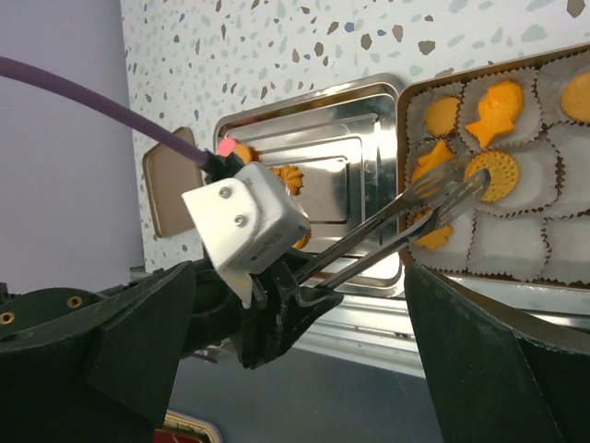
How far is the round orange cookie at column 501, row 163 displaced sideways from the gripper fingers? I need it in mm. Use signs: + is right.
184

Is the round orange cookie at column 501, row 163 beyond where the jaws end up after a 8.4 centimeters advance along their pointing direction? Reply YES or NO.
YES.

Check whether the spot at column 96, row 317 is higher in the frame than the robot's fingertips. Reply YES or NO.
NO.

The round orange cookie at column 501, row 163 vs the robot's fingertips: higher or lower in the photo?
Higher.

